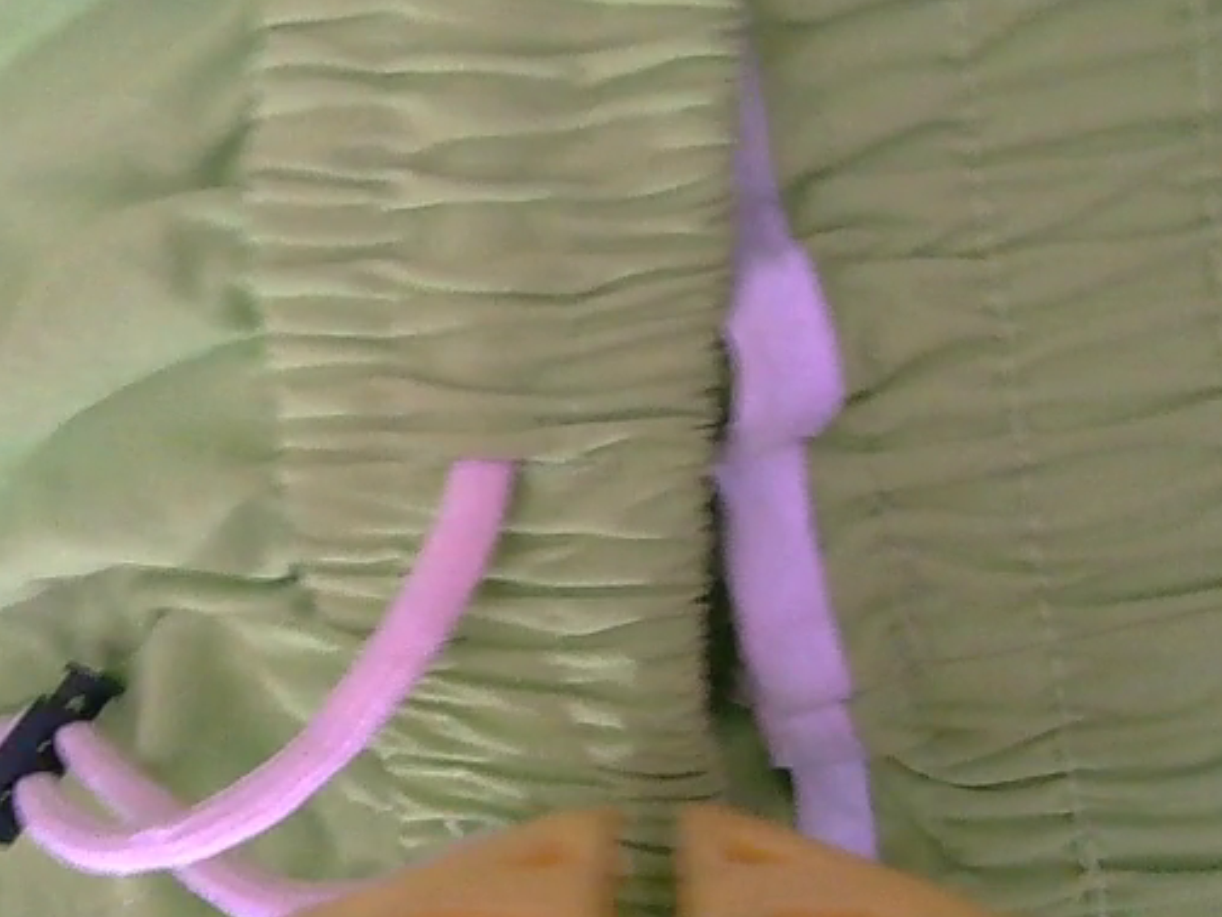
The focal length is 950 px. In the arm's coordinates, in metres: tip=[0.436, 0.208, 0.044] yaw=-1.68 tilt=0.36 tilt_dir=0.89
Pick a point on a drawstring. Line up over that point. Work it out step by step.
Drawstring: pixel (408, 648)
Going straight down, the gripper lands at: (696, 760)
Offset right in the picture: about -0.021 m
Offset up in the picture: about 0.021 m
Picture right, in the arm's axes = (cos(yaw), sin(yaw)) = (cos(-1.68), sin(-1.68)) = (-0.109, -0.994)
Picture up, in the arm's axes = (-sin(yaw), cos(yaw)) = (0.994, -0.109)
Move = offset right * picture right + offset up * picture up = -0.021 * (-0.109, -0.994) + 0.021 * (0.994, -0.109) = (0.023, 0.019) m
Target = tip + move = (0.436, 0.208) + (0.023, 0.019) = (0.459, 0.227) m
Distance to move = sqrt(0.023^2 + 0.019^2) = 0.030 m
Lined up to begin with (within 0.02 m)? 0.030 >= 0.02, so no
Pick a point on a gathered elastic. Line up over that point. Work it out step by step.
Gathered elastic: pixel (471, 161)
Going straight down, the gripper lands at: (696, 760)
Offset right in the picture: about -0.018 m
Offset up in the picture: about 0.065 m
Picture right, in the arm's axes = (cos(yaw), sin(yaw)) = (cos(-1.68), sin(-1.68)) = (-0.109, -0.994)
Picture up, in the arm's axes = (-sin(yaw), cos(yaw)) = (0.994, -0.109)
Move = offset right * picture right + offset up * picture up = -0.018 * (-0.109, -0.994) + 0.065 * (0.994, -0.109) = (0.067, 0.011) m
Target = tip + move = (0.436, 0.208) + (0.067, 0.011) = (0.503, 0.219) m
Distance to move = sqrt(0.067^2 + 0.011^2) = 0.068 m
Lined up to begin with (within 0.02 m)? 0.068 >= 0.02, so no
